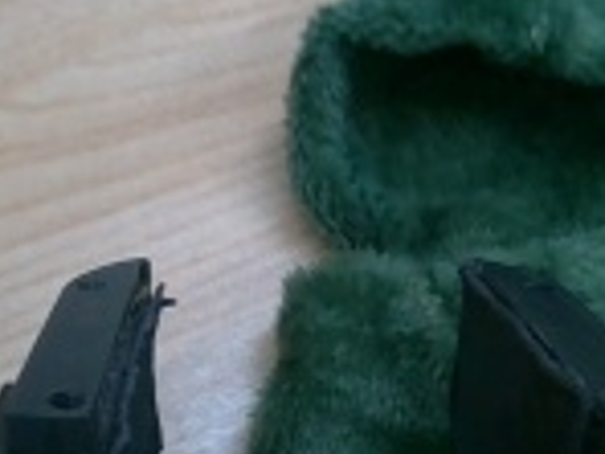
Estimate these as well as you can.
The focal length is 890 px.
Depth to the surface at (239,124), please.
148 millimeters
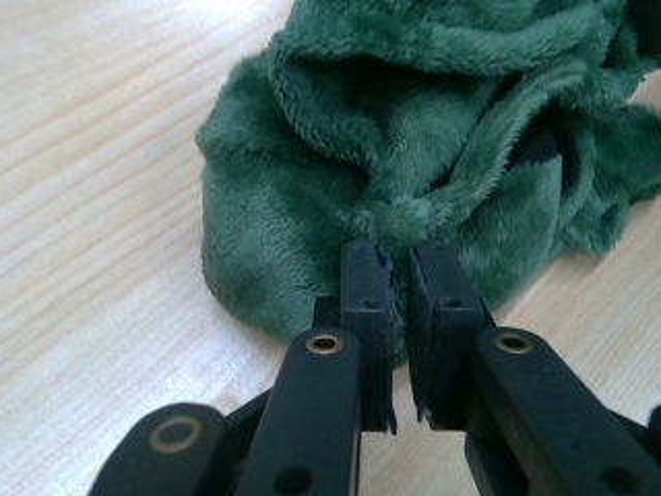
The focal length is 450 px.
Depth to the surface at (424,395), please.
78 millimeters
